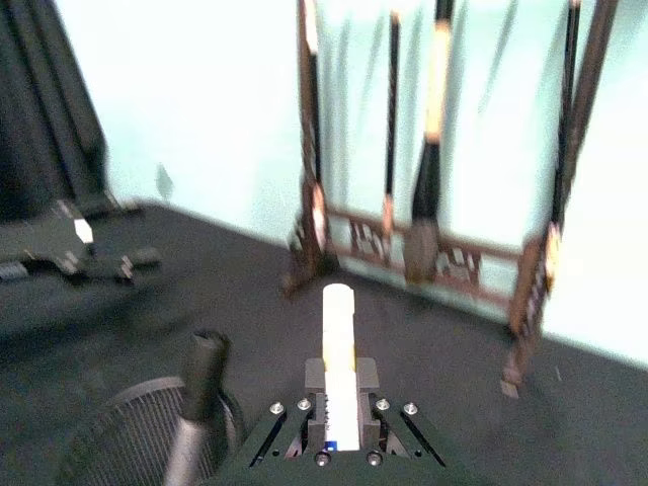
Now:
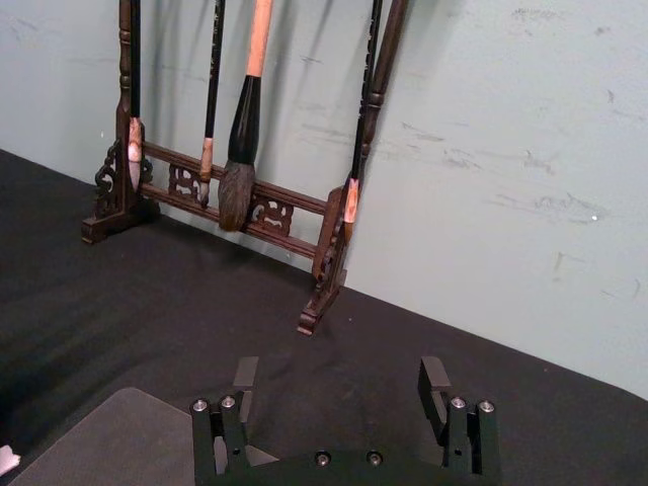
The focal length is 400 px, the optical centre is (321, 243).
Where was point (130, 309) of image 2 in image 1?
hidden
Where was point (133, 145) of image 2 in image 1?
[317, 211]
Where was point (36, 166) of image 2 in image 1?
[232, 230]
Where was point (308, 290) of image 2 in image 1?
[504, 341]
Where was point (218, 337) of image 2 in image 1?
[419, 394]
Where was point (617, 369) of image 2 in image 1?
out of view
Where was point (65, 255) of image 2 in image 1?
[270, 313]
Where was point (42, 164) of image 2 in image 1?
[235, 228]
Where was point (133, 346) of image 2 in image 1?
hidden
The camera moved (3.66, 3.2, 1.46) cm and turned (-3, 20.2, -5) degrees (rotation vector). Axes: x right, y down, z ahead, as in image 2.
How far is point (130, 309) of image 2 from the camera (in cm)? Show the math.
In image 1: hidden, so can't triangulate
Estimated depth ≈ 33.8 cm
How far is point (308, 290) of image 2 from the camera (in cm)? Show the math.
In image 1: (504, 341)
Lens distortion: small
Without the rotation = (504, 341) rotated by (3, -20.2, 5) degrees = (343, 320)
Parallax in x = 343 - 308 = 35 px
Pixels from centre = 343 - 321 = 22 px
Depth = (focal length * move right - pixels from centre * move ahead) / parallax = (400 * 3.66 - 22 * 1.46) / 35 = (1464 - 32.12) / 35 = 1431.88 / 35 = 40.9 cm
